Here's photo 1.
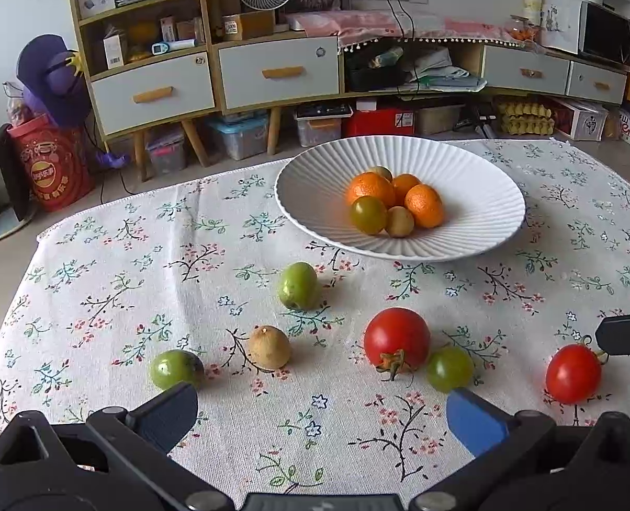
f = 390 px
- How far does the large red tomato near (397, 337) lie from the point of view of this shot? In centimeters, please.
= 20.6
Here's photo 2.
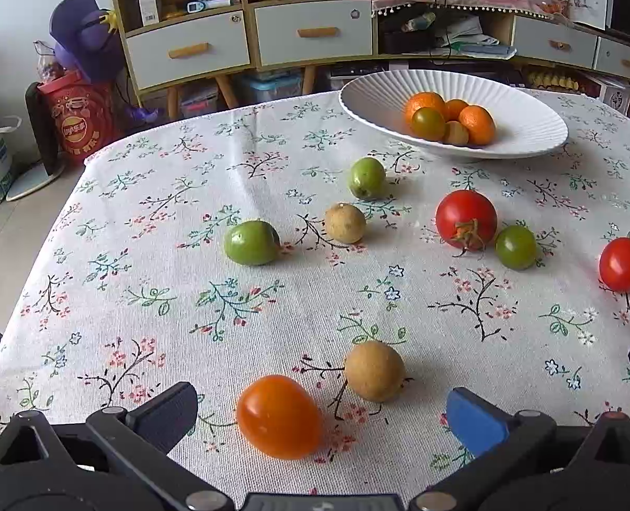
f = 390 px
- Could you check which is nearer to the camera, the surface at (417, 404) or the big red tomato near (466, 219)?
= surface at (417, 404)
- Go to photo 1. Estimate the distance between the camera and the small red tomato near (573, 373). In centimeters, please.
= 18.2
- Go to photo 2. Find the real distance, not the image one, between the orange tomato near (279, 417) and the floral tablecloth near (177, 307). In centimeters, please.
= 10.5
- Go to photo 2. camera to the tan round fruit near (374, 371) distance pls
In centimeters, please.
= 15.3
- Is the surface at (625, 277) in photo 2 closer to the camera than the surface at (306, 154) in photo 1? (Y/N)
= Y
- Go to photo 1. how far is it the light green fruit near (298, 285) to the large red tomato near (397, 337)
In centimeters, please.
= 7.9
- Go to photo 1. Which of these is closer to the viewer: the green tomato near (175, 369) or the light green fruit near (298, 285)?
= green tomato
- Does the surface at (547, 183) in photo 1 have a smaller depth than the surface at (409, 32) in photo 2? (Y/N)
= Y
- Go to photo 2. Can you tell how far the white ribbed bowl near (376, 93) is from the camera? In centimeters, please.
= 36.3
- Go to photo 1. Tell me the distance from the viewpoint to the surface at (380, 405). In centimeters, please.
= 20.4
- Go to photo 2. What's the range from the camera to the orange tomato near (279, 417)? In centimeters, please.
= 13.7
